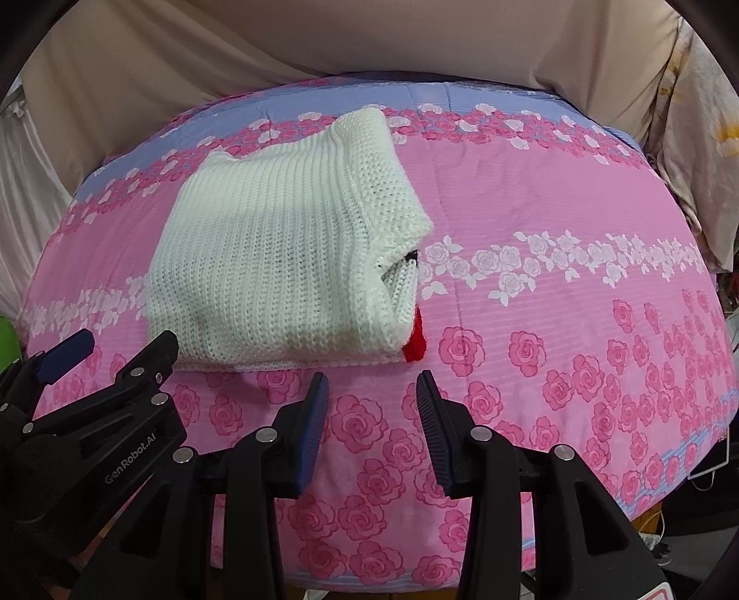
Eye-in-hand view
please estimate depth for the spot at pixel column 537, row 111
Roughly is fine.
Answer: Around 360 mm.
So how far is the garment near column 277, row 263 from the spot at pixel column 545, row 331? Roughly is fine.
Answer: Around 208 mm.
